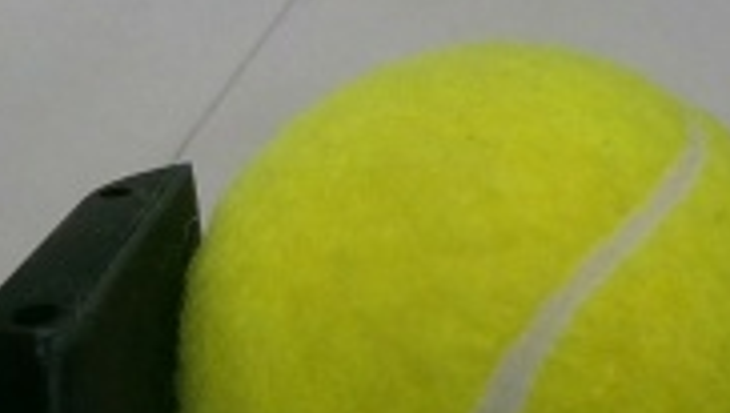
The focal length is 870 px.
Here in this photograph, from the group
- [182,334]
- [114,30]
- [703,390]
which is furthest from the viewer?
[114,30]

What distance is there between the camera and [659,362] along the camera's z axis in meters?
0.072

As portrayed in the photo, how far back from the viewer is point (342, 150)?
0.281 ft

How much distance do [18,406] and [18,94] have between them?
9.9cm

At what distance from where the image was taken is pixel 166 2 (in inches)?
6.95

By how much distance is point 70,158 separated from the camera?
15.8 cm

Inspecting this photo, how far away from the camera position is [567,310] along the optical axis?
2.86 inches

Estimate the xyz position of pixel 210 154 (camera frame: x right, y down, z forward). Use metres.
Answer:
(-0.027, -0.009, 0.161)

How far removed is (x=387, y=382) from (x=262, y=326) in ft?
0.048

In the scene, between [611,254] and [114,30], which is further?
[114,30]

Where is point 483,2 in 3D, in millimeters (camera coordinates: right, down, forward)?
(25, -42, 184)

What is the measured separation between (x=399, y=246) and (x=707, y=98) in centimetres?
12.2

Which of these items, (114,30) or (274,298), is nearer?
(274,298)

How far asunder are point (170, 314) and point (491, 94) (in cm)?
4.3

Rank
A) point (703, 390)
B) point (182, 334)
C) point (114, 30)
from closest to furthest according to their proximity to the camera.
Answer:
1. point (703, 390)
2. point (182, 334)
3. point (114, 30)

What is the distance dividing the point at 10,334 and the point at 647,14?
152 millimetres

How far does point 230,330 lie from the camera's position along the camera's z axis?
0.087 m

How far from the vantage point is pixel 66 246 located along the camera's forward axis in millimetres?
91

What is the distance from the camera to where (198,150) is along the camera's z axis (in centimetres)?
16.1

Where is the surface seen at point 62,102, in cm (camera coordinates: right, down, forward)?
(-5.4, -1.8, 16.4)

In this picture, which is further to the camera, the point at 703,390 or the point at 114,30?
the point at 114,30

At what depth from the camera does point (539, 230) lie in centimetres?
7.5

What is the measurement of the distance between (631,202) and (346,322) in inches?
1.09
